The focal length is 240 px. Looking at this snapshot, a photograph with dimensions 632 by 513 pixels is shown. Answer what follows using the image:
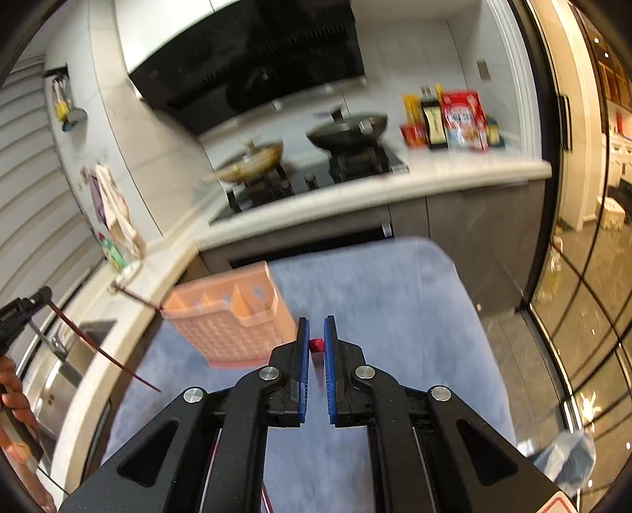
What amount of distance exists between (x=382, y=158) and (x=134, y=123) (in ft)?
3.299

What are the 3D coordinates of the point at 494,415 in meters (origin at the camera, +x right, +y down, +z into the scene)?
(0.215, 0.183, 0.195)

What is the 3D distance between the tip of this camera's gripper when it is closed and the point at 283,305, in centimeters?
23.3

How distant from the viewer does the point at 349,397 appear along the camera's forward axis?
0.068 meters

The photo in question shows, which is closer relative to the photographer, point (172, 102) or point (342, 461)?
point (342, 461)

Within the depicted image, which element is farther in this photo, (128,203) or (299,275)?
(128,203)

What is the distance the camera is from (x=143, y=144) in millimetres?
717

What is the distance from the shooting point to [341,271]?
511mm

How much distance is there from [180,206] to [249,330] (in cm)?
86.7

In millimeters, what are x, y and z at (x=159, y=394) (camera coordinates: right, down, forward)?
(-311, 255, 359)

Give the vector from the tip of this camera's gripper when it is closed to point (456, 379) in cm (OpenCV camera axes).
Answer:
(18.1, 11.3, 12.9)

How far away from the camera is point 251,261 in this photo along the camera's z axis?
2.802 ft

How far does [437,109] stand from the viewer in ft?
2.346

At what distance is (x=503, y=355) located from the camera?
0.851 meters

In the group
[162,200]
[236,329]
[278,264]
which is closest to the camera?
[236,329]

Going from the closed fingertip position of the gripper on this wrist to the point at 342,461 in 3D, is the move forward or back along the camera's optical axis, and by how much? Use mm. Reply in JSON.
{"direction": "forward", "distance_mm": 92}

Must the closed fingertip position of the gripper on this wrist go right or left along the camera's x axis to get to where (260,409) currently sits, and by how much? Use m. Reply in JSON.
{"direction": "left", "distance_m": 0.018}

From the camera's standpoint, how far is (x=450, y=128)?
752mm

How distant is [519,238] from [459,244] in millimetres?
288

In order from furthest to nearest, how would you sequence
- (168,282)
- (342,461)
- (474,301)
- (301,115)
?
1. (301,115)
2. (474,301)
3. (168,282)
4. (342,461)

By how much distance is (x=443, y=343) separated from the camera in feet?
1.006

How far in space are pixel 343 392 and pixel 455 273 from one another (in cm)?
42.1

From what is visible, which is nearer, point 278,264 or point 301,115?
point 278,264

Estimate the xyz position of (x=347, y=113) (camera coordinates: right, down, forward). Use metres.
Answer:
(0.141, -0.728, 1.011)

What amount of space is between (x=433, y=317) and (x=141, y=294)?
0.772 meters

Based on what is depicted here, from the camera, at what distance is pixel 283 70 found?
784 mm

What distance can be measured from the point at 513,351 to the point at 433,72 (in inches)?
55.38
